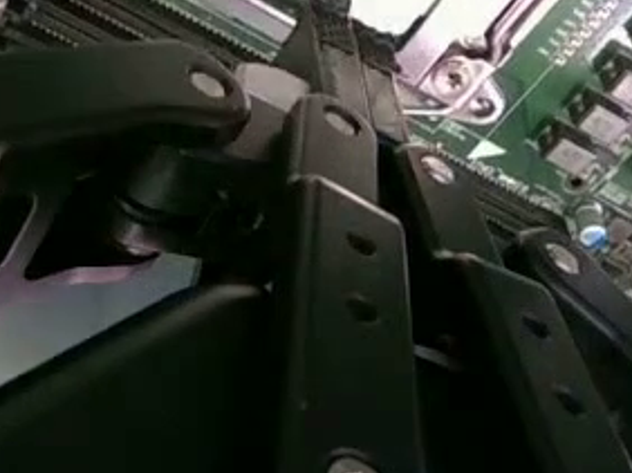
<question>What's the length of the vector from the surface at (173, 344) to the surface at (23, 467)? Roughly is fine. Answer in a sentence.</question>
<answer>The distance separating the surface at (173, 344) and the surface at (23, 467) is roughly 2 cm.</answer>
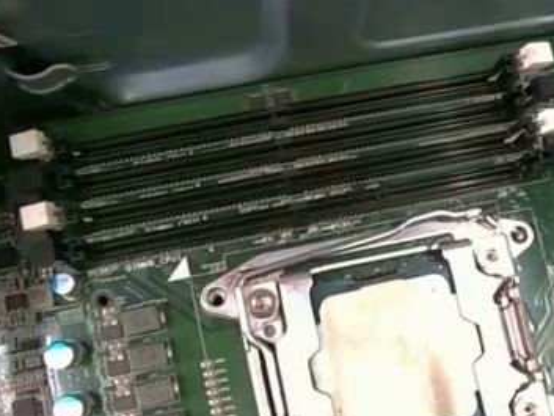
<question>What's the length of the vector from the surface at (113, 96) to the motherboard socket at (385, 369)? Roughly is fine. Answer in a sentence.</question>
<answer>The distance separating the surface at (113, 96) and the motherboard socket at (385, 369) is roughly 11 cm.</answer>
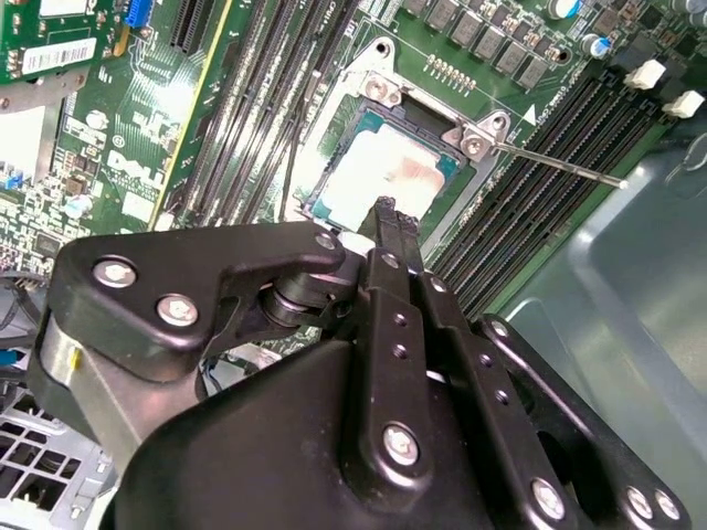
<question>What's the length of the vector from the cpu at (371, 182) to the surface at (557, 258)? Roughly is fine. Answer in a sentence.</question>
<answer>The distance separating the cpu at (371, 182) and the surface at (557, 258) is roughly 10 cm.</answer>
